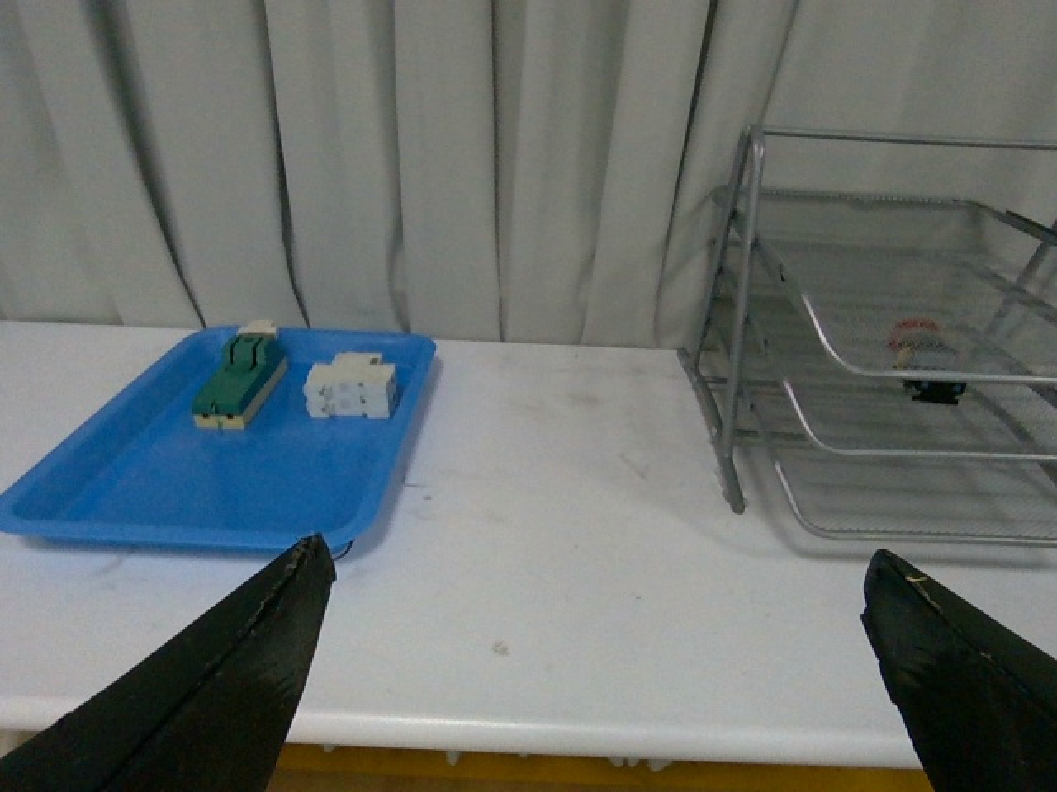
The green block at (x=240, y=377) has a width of 5.6cm.
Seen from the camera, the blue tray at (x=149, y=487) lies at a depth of 51.5cm.
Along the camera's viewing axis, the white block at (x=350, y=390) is 58.9cm out.
